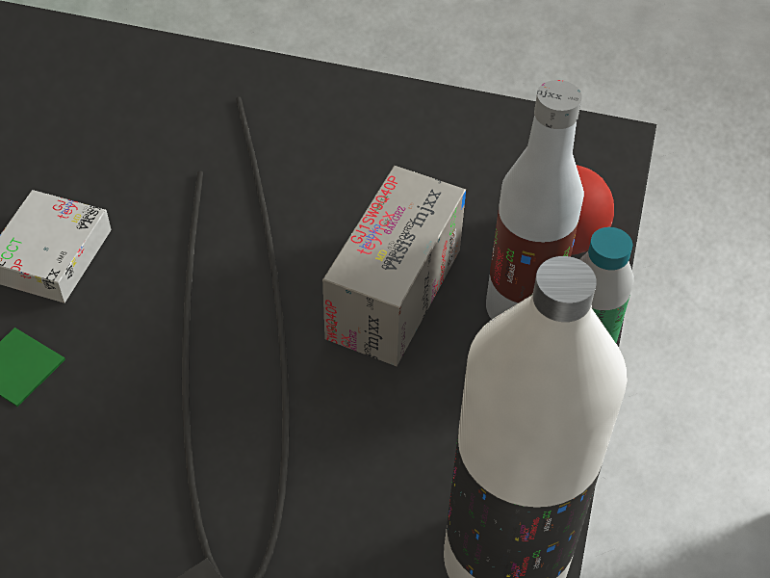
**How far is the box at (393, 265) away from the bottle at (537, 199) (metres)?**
approximately 0.126 m

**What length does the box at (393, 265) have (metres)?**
approximately 0.152 m

